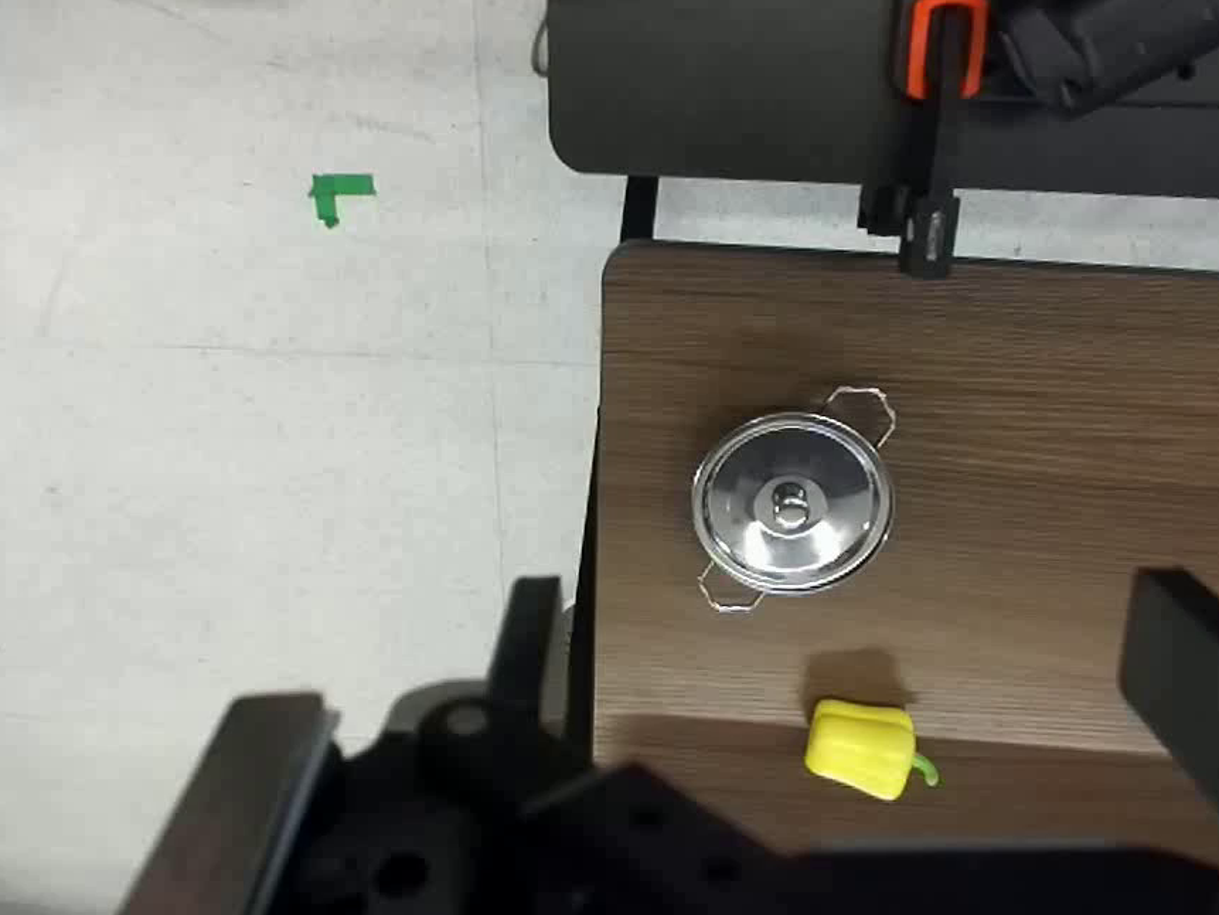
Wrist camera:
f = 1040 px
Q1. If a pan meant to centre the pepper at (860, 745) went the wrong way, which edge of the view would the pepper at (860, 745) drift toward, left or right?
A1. right

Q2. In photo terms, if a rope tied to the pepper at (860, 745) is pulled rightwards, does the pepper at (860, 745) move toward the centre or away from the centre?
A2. away from the centre

